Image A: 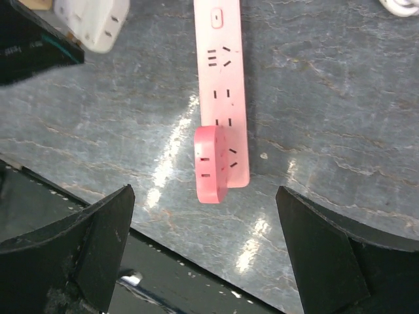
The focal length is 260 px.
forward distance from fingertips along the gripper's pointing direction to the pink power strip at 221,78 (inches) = 5
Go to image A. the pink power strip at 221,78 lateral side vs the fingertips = right
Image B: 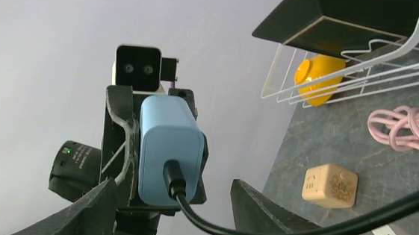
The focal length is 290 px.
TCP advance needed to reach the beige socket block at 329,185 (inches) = 6
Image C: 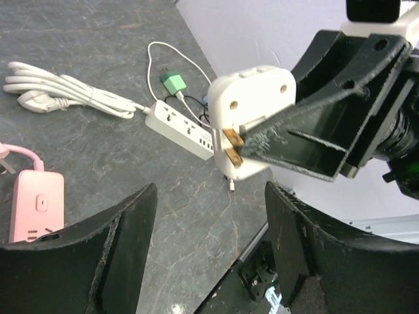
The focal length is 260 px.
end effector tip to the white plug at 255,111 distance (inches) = 2
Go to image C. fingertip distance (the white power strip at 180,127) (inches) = 14
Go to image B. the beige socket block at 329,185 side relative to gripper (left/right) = right
